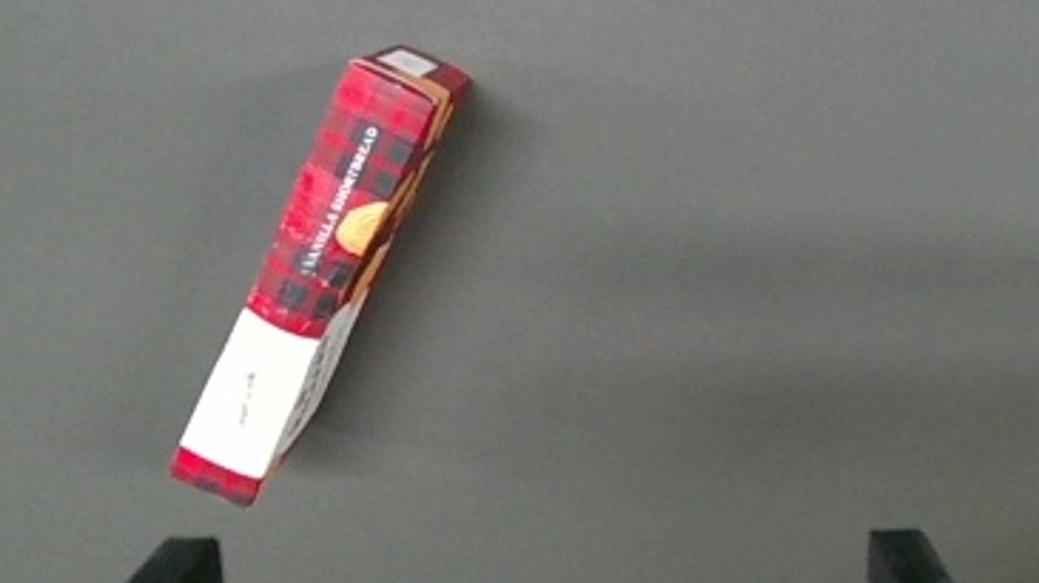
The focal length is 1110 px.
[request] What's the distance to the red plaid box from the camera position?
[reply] Along the camera's viewing axis, the red plaid box is 47.0 centimetres out.
